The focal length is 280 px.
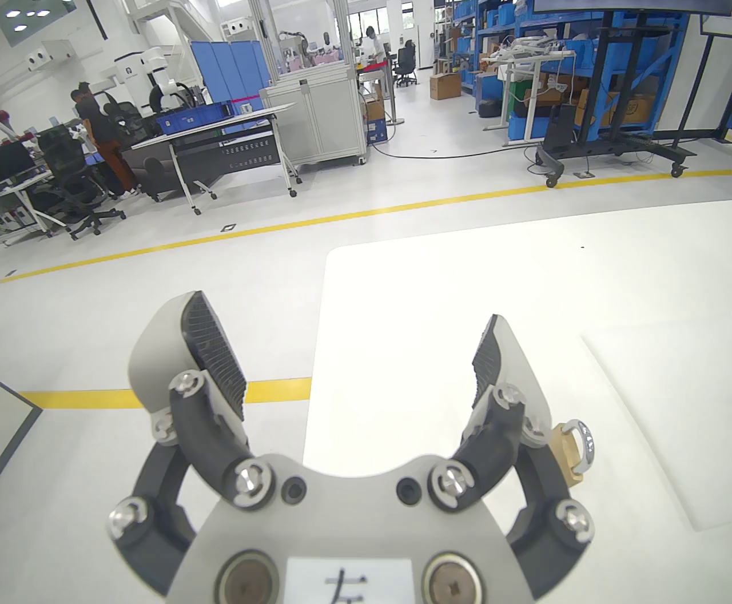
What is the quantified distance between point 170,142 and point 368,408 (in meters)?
3.250

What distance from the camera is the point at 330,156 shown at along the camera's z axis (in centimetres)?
297.9

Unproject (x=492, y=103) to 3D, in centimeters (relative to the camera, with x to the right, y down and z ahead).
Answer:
(165.6, -240.9, 318.0)

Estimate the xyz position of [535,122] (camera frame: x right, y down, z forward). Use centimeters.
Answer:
(161.3, -161.5, 234.0)

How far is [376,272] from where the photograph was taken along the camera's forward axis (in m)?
0.449

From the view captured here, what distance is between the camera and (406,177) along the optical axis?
8.153ft

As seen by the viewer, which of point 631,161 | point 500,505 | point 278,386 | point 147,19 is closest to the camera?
point 500,505

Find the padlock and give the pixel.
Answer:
[572, 453]

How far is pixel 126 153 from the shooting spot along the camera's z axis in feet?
10.026

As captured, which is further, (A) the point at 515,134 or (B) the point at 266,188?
(B) the point at 266,188

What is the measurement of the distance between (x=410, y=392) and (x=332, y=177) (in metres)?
2.877

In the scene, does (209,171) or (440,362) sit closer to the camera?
(440,362)

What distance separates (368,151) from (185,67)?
4.402m

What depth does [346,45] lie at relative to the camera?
2.373 meters

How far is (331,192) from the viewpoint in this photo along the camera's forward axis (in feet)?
8.291

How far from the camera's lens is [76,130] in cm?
317.5

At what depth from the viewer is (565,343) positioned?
30.7 cm

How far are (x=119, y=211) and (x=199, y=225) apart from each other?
1.548 meters
